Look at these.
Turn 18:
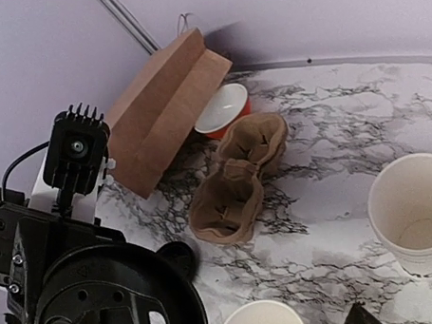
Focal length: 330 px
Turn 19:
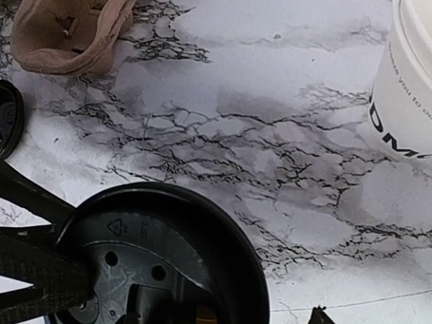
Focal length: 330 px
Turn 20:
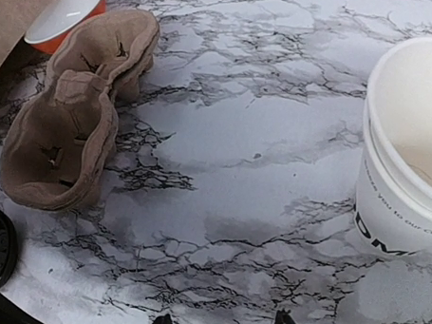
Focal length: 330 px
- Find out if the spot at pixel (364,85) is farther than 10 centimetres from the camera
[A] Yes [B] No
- A
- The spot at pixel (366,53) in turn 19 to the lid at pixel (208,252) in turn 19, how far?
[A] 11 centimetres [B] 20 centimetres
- B
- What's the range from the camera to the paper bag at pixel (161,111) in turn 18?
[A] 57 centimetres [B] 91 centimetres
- A
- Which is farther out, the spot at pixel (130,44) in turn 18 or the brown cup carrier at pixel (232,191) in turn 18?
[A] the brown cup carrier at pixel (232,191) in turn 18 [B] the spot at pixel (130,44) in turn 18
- B
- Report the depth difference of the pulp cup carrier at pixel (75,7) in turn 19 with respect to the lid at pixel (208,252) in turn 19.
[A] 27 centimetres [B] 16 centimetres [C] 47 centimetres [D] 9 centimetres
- B
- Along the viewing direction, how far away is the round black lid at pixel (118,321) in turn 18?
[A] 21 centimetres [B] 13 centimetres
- B
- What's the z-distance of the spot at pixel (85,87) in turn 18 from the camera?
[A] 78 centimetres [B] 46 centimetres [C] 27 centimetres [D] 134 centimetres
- A
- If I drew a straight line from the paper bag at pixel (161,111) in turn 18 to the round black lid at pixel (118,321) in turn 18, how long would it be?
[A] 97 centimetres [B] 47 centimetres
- B
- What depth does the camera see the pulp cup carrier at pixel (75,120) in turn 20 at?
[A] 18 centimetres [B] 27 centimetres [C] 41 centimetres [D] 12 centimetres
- B
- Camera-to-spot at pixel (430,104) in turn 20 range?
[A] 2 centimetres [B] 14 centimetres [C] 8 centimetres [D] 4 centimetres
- B
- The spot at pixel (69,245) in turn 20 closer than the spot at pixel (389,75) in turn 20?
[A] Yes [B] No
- B
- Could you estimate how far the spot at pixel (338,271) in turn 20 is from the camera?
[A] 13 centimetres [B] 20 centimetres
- B
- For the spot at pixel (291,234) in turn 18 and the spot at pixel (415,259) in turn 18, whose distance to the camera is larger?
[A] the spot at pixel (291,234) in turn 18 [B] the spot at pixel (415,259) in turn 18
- A
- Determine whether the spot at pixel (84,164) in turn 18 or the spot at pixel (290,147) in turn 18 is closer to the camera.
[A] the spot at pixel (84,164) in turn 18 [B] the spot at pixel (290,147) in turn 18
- A
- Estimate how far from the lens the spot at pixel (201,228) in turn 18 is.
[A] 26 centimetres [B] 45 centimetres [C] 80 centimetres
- B
